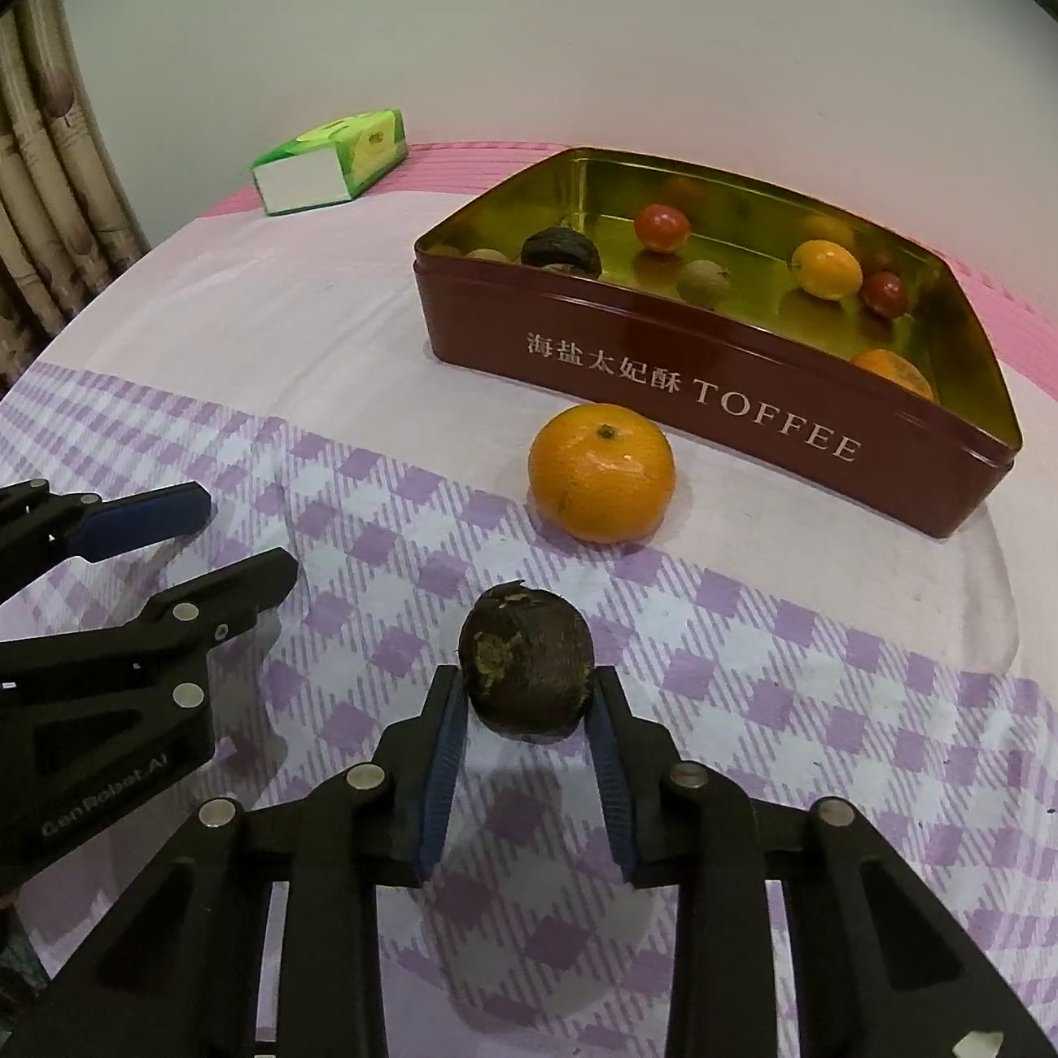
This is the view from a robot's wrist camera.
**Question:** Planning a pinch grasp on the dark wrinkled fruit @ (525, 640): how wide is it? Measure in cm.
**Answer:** 3 cm

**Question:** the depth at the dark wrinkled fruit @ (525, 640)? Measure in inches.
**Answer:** 4 in

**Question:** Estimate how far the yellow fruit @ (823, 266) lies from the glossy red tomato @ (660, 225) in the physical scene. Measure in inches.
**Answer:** 4 in

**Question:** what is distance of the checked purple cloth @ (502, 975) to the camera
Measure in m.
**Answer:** 0.09 m

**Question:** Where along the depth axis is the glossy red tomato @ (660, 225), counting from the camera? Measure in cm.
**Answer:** 22 cm

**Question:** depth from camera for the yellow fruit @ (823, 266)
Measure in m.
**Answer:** 0.20 m

